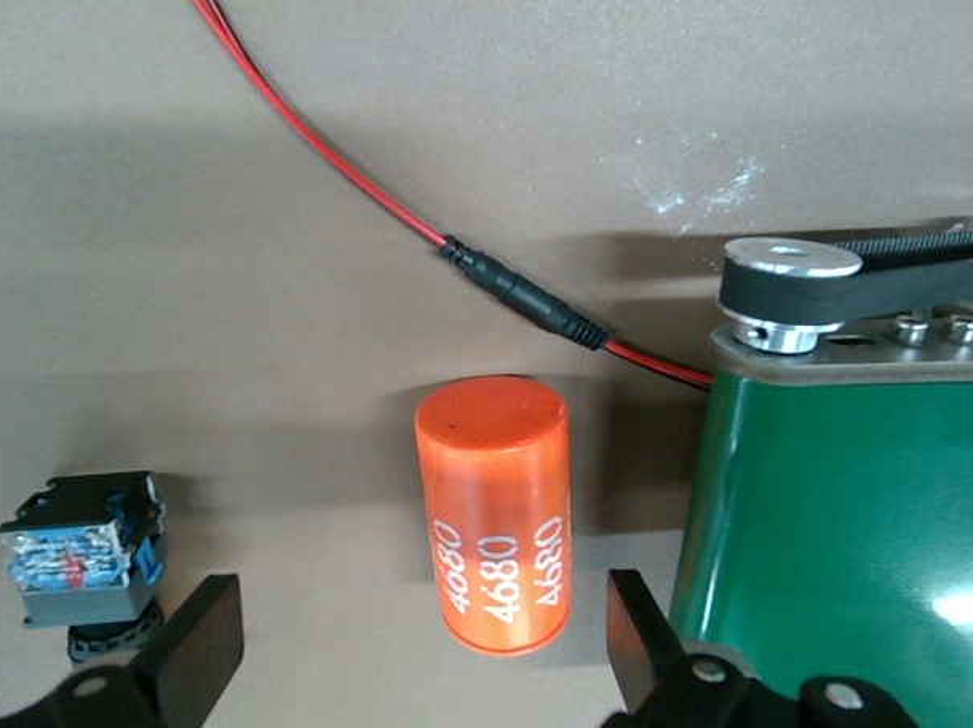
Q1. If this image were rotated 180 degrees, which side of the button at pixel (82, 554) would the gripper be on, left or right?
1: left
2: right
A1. 1: left

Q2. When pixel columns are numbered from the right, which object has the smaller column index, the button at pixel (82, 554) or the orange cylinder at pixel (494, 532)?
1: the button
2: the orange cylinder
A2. 2: the orange cylinder

